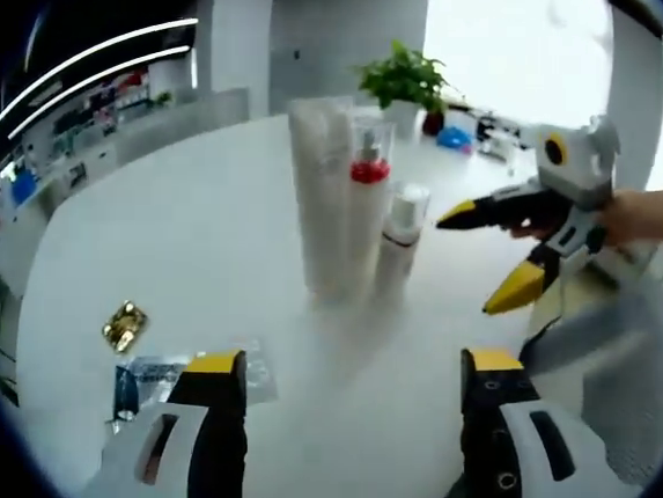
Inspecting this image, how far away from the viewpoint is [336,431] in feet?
0.493

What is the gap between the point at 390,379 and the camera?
0.185 meters

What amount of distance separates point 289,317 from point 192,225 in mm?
240

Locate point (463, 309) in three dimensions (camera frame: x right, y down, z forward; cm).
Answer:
(14.5, 6.8, 23.8)

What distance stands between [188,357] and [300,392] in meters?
0.112

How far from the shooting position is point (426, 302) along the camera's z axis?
0.248 meters

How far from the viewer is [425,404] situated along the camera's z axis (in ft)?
0.538

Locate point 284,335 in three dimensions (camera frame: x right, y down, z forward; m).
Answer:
(-0.045, 0.080, 0.218)

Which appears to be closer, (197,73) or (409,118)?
(409,118)

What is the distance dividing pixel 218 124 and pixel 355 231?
6.204 ft

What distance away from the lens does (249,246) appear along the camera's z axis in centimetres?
31.3

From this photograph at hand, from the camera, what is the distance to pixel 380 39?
5.776 ft

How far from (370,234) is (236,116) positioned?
1.890 meters

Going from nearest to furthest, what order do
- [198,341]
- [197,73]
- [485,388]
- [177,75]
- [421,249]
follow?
[485,388]
[198,341]
[421,249]
[197,73]
[177,75]

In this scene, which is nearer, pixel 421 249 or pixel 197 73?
pixel 421 249

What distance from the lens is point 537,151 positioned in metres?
0.155

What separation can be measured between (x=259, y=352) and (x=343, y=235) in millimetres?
128

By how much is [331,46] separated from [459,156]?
247.0 cm

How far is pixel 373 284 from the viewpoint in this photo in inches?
10.57

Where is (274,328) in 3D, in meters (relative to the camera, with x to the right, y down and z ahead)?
(-0.055, 0.076, 0.223)

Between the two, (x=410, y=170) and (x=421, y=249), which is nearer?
(x=421, y=249)

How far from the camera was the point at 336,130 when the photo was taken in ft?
0.486

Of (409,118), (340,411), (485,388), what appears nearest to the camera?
(485,388)
